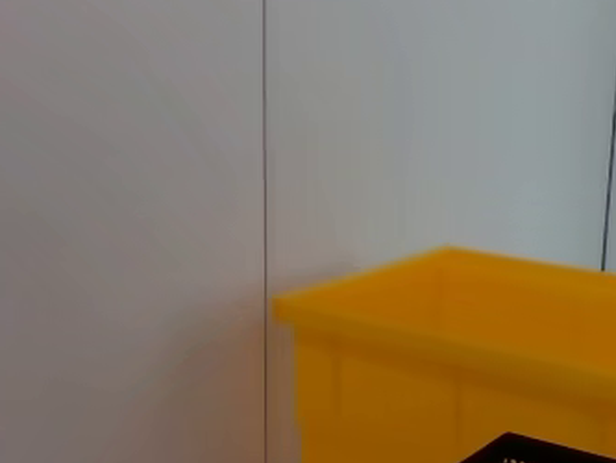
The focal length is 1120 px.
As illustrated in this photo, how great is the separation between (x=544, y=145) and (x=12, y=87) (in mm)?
445

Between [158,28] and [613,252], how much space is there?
51.6cm

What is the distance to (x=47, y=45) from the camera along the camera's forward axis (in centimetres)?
42.9

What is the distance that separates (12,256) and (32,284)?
0.015m

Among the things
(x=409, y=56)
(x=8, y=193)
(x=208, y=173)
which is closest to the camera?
(x=8, y=193)

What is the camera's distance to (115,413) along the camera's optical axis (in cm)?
48.2

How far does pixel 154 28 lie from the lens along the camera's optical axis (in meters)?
0.470

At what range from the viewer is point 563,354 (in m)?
0.539

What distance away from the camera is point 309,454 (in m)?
0.497

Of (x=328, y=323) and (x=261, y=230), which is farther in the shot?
(x=261, y=230)

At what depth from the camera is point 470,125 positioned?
686 millimetres

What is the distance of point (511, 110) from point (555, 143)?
0.248 ft

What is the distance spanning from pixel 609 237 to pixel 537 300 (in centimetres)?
35.8

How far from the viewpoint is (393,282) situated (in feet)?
1.786

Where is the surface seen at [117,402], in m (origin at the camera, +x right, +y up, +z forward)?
(-0.081, -0.073, 0.481)

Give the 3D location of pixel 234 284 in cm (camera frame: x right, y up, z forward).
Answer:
(-3.5, -2.5, 53.1)

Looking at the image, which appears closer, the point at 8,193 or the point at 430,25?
the point at 8,193

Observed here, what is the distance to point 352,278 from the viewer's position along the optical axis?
20.44 inches

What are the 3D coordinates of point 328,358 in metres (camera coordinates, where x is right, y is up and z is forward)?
(0.009, -0.054, 0.474)

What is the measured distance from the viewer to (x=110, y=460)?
482mm

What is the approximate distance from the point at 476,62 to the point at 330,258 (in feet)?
0.569

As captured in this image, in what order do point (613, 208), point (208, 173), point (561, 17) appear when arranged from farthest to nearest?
point (613, 208)
point (561, 17)
point (208, 173)

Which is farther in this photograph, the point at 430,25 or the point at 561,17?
the point at 561,17
